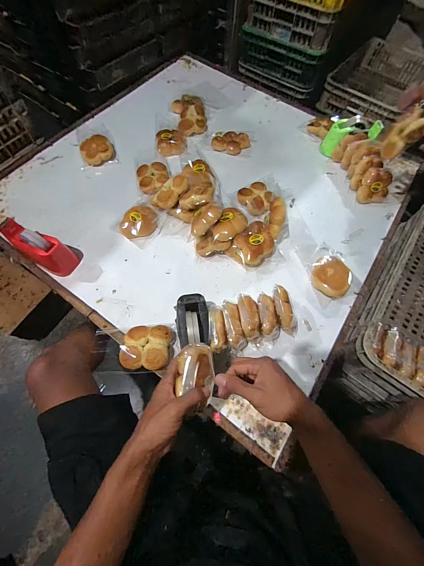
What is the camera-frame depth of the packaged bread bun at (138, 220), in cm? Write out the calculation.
Opposite edges: (119, 224), (157, 224)
Actual size across the view: about 11.7 cm
Apparent size = 157 - 119 = 38 px
Focal length: about 250 px
Depth = focal length * actual size / apparent size = 250 * 11.7 / 38 = 77.0 cm
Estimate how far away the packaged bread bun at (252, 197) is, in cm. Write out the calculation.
Opposite edges: (243, 187), (265, 213)
Actual size across the view: about 11.2 cm
Apparent size = sqrt((265 - 243)^2 + (213 - 187)^2) = 34 px
Depth = focal length * actual size / apparent size = 250 * 11.2 / 34 = 82.4 cm
